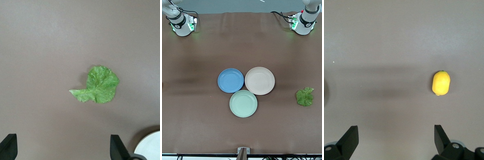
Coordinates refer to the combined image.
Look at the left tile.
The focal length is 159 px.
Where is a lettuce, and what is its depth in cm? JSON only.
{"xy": [99, 85], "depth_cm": 54.1}
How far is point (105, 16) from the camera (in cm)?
50.9
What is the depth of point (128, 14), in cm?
50.3
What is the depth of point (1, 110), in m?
0.597
